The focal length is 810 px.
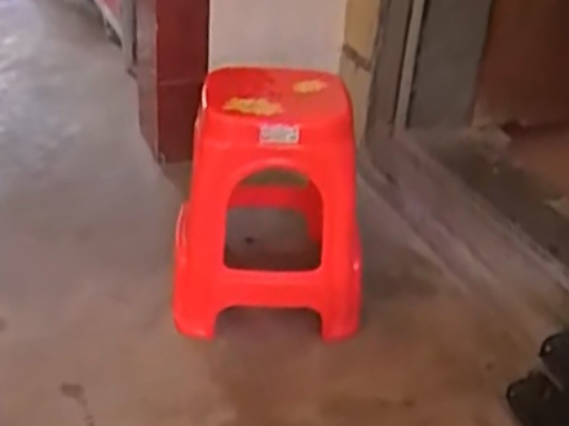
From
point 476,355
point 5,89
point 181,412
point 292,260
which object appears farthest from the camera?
point 5,89

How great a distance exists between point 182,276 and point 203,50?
0.993 meters

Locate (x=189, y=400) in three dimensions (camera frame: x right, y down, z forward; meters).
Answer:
(-0.171, 0.338, 1.452)

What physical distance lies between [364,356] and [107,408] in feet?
1.725

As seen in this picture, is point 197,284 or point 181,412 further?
point 197,284

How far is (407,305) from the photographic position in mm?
1768

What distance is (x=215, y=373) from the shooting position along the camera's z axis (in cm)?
150.6

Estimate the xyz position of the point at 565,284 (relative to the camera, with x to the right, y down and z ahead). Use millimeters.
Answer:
(549, 140, 1590)

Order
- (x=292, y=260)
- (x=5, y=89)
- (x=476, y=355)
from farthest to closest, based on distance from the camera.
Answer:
1. (x=5, y=89)
2. (x=292, y=260)
3. (x=476, y=355)

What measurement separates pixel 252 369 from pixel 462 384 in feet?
1.382

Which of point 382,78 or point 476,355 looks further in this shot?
point 382,78

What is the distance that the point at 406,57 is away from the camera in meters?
2.125

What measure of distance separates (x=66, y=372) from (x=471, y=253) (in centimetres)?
87.8

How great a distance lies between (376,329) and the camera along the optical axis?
172.3cm

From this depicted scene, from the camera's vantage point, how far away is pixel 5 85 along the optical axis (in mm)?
2571

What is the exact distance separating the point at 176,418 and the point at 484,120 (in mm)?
1223

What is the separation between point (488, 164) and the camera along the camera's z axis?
6.212ft

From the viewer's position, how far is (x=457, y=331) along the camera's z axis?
1.704 m

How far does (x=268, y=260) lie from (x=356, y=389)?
58.0 cm

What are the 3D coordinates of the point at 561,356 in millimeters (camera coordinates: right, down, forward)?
(477, 248, 1403)

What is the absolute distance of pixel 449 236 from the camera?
1794 millimetres

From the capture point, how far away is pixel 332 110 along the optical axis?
1502mm

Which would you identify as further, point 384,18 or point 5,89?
point 5,89
